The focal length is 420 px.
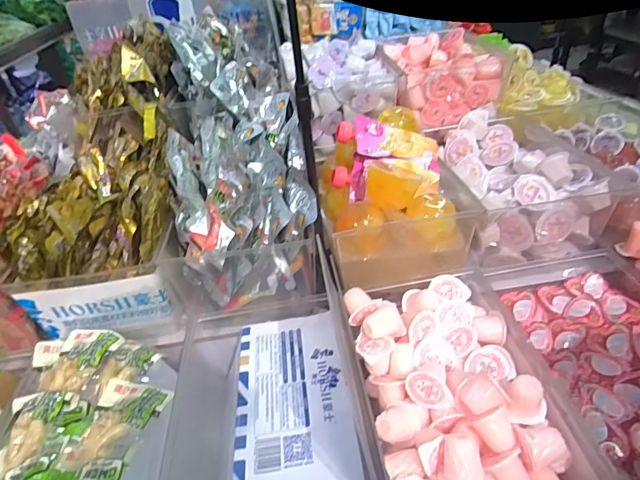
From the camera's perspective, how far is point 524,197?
602 millimetres

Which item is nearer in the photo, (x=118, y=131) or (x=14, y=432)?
(x=14, y=432)

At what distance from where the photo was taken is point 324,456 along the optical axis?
425mm

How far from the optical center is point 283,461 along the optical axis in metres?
0.429

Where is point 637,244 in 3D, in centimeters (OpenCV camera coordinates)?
(44.9, 0.6, 58.7)

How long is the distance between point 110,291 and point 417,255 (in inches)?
16.72

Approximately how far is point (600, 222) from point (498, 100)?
31.4 centimetres

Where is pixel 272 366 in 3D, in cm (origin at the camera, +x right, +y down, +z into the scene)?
(-6.0, 16.1, 53.0)

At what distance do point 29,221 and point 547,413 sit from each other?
2.258ft

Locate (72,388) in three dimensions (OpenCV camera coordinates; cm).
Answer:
(-29.9, 18.0, 50.8)

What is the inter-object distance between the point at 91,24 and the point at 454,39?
810mm

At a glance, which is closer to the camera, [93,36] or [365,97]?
[365,97]

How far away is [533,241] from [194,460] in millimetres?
550

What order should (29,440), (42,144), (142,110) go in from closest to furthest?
(29,440)
(142,110)
(42,144)

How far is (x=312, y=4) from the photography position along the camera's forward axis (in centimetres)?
96.5

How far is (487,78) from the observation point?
0.795 m

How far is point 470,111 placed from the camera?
79.8cm

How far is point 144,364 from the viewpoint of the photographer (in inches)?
21.22

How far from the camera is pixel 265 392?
19.69 inches

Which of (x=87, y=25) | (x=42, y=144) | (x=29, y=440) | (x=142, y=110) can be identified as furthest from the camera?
(x=87, y=25)

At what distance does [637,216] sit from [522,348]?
0.930ft

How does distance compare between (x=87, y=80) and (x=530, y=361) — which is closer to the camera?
(x=530, y=361)

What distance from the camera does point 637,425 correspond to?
44.1cm
